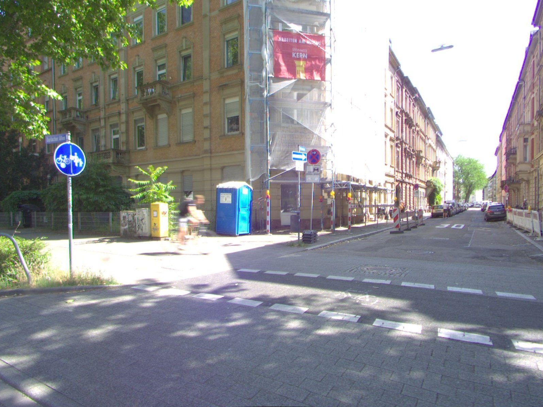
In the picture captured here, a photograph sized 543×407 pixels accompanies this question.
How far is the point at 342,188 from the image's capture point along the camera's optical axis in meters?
19.3

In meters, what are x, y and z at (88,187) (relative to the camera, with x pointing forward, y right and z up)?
(15.92, -8.71, 0.72)

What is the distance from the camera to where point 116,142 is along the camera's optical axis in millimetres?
24980

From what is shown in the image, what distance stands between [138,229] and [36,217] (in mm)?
9742

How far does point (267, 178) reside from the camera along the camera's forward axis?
1769 cm

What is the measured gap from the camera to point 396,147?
35.8 meters

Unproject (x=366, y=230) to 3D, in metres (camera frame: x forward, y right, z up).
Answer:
(18.64, 5.34, -1.47)

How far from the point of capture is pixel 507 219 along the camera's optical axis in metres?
25.8

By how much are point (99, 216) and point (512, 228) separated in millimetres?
23808

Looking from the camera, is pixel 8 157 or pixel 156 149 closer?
pixel 156 149

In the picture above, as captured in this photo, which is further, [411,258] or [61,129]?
[61,129]

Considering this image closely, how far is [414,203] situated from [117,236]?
40980mm

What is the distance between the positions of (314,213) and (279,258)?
30.8 feet

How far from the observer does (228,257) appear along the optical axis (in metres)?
9.16

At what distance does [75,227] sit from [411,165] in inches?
1510

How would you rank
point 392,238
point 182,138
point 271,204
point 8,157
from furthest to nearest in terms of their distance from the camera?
point 8,157 > point 182,138 > point 271,204 > point 392,238

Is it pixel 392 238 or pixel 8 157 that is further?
pixel 8 157

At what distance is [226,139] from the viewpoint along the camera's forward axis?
18.8 metres

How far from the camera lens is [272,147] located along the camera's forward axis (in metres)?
15.2

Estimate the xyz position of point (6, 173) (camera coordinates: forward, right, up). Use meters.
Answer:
(22.88, -18.12, 1.94)

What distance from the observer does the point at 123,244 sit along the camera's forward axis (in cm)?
1154

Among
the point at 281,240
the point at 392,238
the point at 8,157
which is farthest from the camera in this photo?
the point at 8,157

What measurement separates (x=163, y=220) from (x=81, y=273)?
5623 mm
